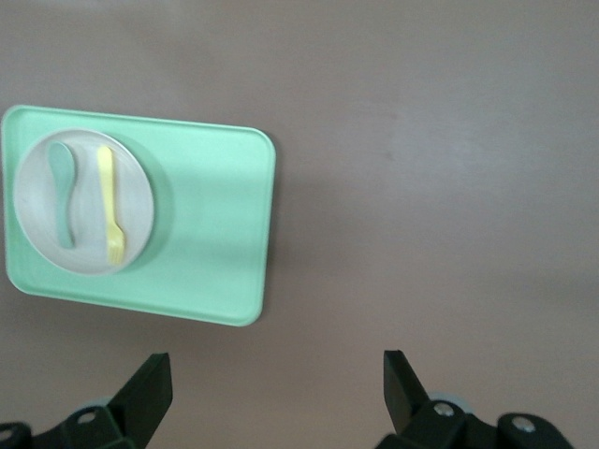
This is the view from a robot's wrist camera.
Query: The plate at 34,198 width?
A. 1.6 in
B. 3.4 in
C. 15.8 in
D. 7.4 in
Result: D
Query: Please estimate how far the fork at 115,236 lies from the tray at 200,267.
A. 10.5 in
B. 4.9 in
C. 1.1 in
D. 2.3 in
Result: B
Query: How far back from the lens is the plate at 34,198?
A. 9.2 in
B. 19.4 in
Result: B
